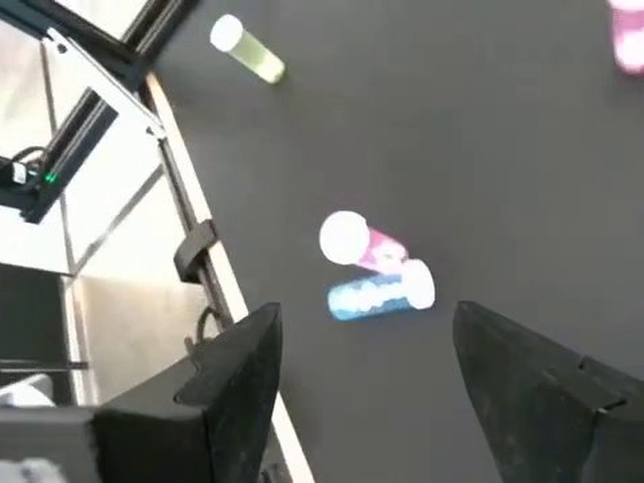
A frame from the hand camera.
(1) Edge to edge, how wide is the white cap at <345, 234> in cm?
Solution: Roughly 2.8 centimetres
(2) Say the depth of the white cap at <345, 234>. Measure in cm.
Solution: Roughly 23.2 centimetres
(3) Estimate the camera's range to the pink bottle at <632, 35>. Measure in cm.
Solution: Roughly 19.7 centimetres
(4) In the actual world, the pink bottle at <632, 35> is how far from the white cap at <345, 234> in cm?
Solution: Roughly 16.3 centimetres
